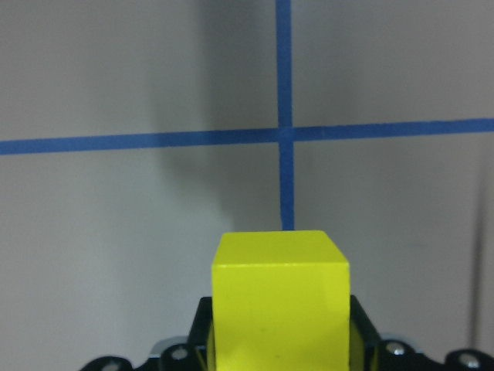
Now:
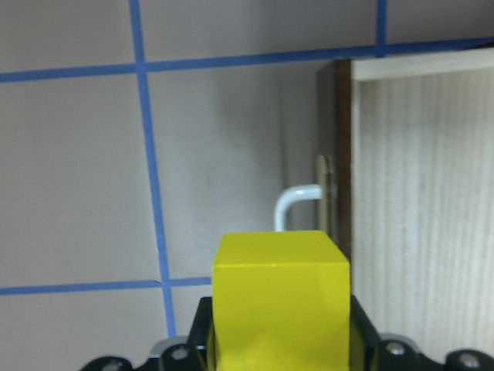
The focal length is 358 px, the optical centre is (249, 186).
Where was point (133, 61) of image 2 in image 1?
[277, 126]
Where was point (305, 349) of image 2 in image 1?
moved
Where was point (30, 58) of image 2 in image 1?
[124, 118]
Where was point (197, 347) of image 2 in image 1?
on the gripper
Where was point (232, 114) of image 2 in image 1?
[412, 202]
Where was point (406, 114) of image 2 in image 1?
out of view
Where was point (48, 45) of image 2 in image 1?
[152, 101]
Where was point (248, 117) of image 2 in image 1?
[433, 207]
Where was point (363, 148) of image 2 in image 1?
out of view
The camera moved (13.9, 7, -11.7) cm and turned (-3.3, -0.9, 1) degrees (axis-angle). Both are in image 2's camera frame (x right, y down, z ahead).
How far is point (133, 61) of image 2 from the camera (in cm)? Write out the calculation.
In image 1: (277, 126)
Lens distortion: small
Corrected for the turn = (277, 126) rotated by (3.3, 0.9, -1) degrees = (282, 104)
Parallax in x = 282 − 133 = 149 px
Pixels from centre = 282 − 249 = 33 px
Depth = (focal length × move right − pixels from centre × move ahead) ÷ parallax = (358 × 13.9 − 33 × (-11.7)) ÷ 149 = (4976.2 − (-386.1)) ÷ 149 = 5362.3 ÷ 149 = 36.0 cm
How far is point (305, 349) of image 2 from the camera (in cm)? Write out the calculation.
In image 1: it moved, so can't triangulate
Estimated depth ≈ 13.2 cm
